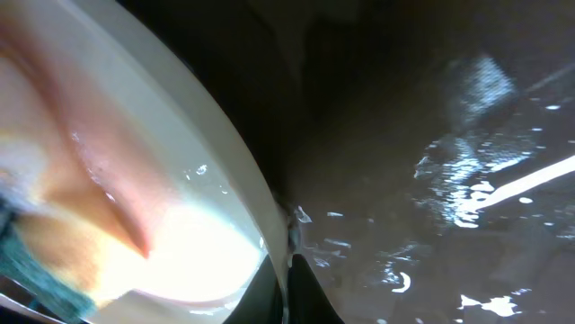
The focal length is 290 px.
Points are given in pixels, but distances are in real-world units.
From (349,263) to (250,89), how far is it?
0.217ft

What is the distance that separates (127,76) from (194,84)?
21 mm

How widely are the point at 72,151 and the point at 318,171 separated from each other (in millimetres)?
95

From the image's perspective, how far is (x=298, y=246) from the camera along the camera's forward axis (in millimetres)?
101

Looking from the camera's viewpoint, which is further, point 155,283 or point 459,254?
point 155,283

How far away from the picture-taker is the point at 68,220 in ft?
0.419

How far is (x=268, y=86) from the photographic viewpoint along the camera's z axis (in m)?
0.072

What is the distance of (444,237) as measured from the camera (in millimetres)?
81

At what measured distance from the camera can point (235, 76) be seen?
72 millimetres

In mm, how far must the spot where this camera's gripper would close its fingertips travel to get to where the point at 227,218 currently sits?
26

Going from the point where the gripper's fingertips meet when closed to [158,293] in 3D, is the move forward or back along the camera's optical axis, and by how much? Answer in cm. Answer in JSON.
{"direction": "forward", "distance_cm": 6.0}

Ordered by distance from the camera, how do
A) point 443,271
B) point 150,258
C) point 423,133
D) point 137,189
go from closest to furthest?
point 423,133, point 443,271, point 137,189, point 150,258

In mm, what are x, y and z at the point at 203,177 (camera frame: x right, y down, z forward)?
(-26, 5, 94)

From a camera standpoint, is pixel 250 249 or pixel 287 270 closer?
pixel 287 270

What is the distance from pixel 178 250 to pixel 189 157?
0.179 ft

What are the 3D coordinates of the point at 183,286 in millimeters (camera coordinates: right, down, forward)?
(-50, 62, 142)

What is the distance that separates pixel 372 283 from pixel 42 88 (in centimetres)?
12.9

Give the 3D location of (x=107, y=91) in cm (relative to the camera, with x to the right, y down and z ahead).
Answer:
(-5.3, -2.1, 8.6)

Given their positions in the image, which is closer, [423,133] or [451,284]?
[423,133]

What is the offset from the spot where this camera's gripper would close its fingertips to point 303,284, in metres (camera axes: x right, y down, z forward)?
(0.005, -0.005, -0.024)

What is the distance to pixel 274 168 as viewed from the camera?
0.086 metres

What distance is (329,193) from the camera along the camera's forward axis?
0.084 metres

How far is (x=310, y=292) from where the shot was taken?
0.220 feet

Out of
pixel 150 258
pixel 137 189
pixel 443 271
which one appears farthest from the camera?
pixel 150 258

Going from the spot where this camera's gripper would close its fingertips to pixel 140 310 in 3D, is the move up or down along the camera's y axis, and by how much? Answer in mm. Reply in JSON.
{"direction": "down", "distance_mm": 49}

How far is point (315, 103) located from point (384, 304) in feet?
0.269

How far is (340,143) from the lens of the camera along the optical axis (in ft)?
0.244
